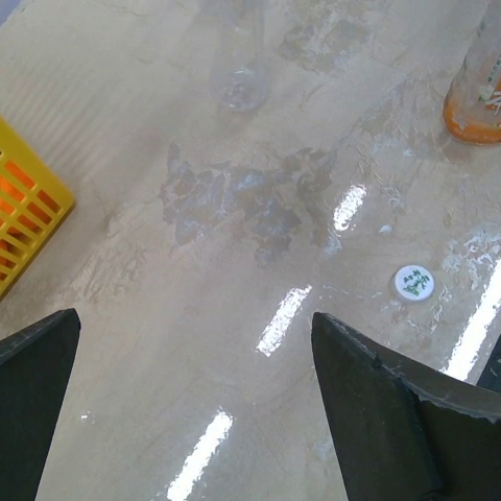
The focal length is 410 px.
> If the orange bottle near column 495, row 94 had to be moved to sit on the centre marker, should it go right or left?
[A] right [B] left
[B]
> Are both of these false from the camera's view: 'the orange bottle near column 495, row 94 is left of the gripper' and 'the gripper is right of the orange bottle near column 495, row 94'?
[A] no [B] yes
[B]
